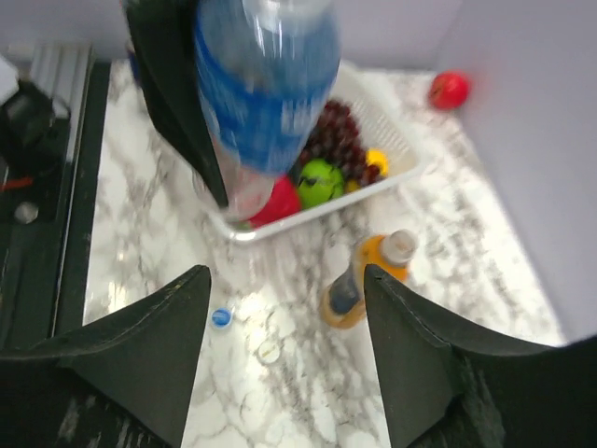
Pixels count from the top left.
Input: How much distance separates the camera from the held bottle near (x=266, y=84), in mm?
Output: 147 mm
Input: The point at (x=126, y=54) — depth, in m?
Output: 0.733 m
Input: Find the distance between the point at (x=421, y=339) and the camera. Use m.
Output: 0.078 m
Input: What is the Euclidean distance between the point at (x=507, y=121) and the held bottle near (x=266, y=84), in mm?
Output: 673 mm
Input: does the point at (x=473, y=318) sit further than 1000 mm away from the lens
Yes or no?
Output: no
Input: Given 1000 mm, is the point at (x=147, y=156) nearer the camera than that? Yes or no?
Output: yes
